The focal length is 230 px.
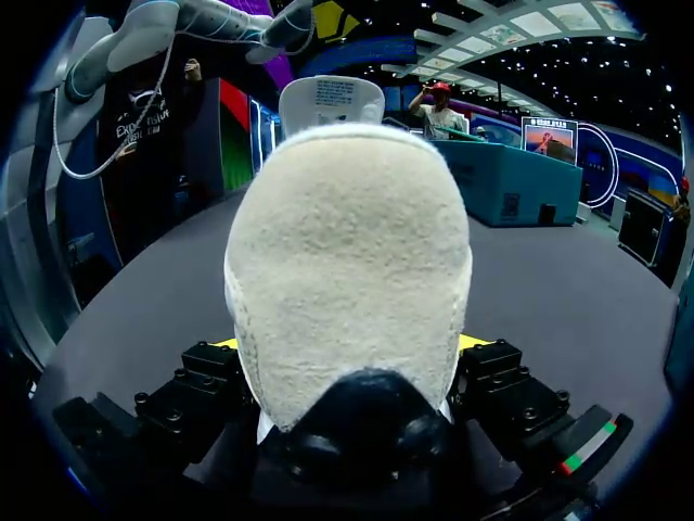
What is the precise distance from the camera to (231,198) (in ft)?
1.918

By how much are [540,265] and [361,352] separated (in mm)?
291

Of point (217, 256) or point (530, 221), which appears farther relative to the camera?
point (530, 221)

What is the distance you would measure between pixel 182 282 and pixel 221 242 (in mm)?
108

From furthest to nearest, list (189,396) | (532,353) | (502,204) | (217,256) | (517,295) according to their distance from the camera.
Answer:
(502,204) > (217,256) > (517,295) > (532,353) > (189,396)

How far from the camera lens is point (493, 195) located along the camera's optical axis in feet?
1.053

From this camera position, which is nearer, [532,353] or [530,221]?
[532,353]

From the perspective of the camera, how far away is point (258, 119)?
15.816 feet

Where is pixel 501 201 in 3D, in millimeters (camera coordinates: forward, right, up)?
(314, 246, 79)

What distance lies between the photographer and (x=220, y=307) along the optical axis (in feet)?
0.567

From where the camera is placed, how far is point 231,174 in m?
4.486

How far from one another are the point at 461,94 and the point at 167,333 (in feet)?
25.130

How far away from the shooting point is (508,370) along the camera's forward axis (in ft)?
0.198

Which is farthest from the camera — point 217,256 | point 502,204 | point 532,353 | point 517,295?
point 502,204

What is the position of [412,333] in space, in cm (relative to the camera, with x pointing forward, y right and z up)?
(5.3, 1.5, -2.1)

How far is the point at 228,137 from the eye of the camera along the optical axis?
410.7 cm

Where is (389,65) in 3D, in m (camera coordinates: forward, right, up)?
(5.100, 1.119, 5.394)

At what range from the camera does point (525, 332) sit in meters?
0.133

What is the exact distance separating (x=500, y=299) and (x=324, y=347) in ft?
0.620

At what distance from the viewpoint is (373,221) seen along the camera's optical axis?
49 millimetres

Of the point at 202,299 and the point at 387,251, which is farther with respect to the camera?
the point at 202,299

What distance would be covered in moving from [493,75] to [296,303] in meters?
7.753

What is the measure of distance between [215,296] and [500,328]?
0.811 feet
